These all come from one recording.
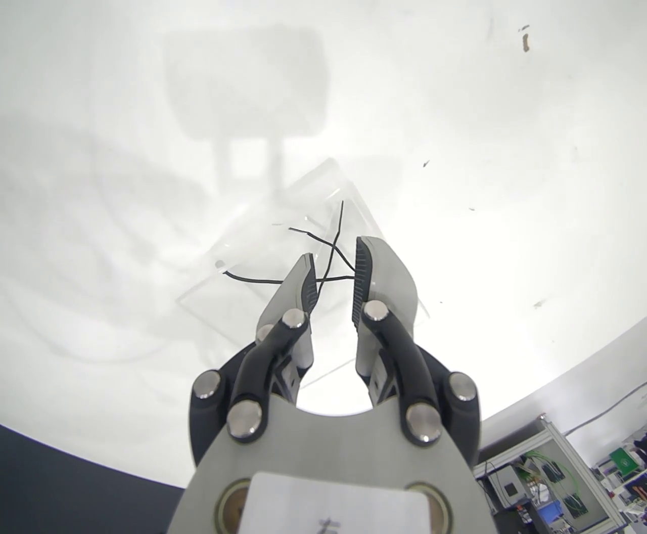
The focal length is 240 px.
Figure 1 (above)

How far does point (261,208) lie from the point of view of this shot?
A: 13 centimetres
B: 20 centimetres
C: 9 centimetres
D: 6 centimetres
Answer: A
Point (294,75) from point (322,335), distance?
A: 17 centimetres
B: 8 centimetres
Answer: A
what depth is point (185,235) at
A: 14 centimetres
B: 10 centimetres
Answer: A
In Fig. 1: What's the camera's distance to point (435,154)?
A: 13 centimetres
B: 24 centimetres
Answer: A
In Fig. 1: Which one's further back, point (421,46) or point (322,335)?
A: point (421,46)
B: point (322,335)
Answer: B
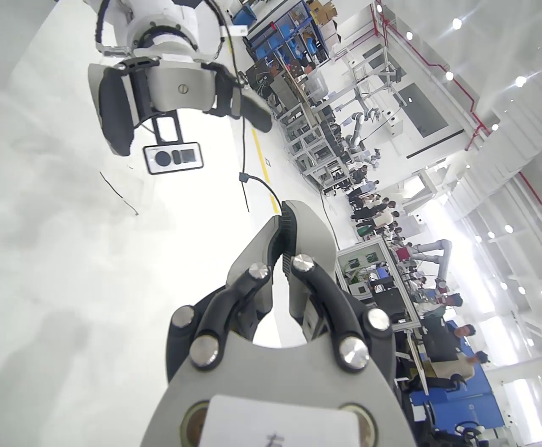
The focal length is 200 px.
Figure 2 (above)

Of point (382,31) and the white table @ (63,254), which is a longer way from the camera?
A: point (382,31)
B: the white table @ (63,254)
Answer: A
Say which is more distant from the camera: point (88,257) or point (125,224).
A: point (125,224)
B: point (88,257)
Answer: A
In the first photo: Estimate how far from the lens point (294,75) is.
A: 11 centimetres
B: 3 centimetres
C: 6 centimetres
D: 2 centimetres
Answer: A
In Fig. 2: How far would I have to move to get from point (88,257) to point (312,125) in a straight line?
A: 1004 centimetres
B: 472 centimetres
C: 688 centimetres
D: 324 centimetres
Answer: B
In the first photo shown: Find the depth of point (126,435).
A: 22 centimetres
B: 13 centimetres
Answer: A
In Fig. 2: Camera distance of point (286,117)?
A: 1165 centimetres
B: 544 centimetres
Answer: B
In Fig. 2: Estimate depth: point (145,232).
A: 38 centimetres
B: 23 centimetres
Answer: A
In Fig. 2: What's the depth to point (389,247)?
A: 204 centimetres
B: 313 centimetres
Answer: B
